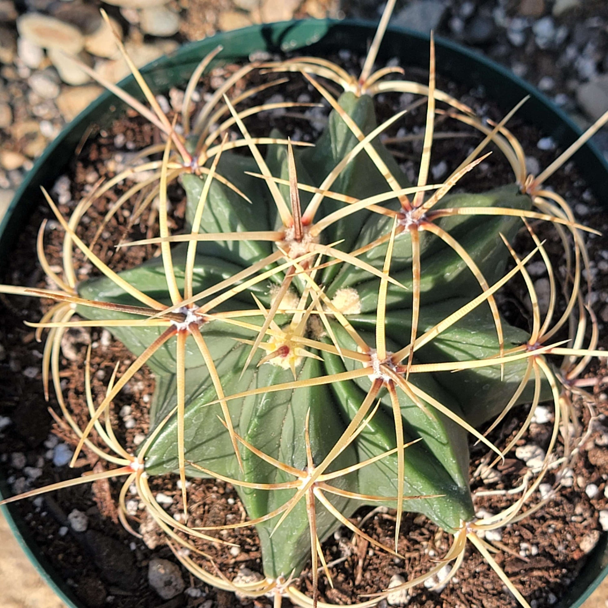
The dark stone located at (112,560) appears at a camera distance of 20.6 centimeters.
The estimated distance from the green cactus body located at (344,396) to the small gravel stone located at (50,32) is 16.4 centimeters.
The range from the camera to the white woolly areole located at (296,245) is 15.8 centimeters.
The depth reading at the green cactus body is 17.0 centimeters.
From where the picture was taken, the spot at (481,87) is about 24.0 centimeters away.
